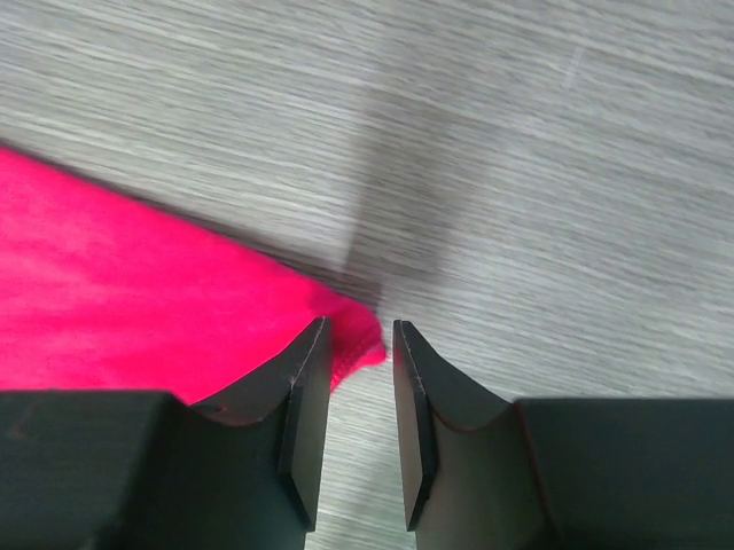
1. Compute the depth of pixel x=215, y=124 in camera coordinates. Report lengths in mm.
153 mm
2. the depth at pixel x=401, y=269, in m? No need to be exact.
0.17 m
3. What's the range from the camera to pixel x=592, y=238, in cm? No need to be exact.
16 cm
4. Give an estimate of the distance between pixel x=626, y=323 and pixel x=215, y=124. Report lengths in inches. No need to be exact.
7 in
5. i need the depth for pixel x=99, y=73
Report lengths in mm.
149 mm
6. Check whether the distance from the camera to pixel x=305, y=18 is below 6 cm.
No
